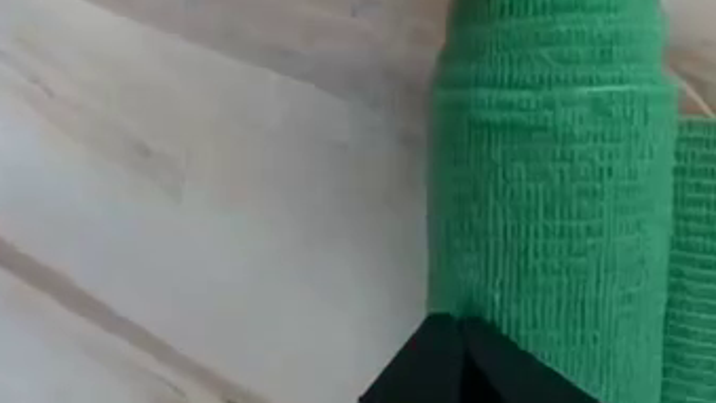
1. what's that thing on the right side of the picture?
it looks like a roll of woven, mesh-like material.
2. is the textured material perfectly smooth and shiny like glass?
no, it has a rough, woven texture
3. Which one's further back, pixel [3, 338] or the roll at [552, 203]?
pixel [3, 338]
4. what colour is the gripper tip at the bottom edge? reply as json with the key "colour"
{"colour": "black"}
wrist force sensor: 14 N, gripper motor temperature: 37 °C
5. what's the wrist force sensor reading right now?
the wrist force sensor reads 14 N.
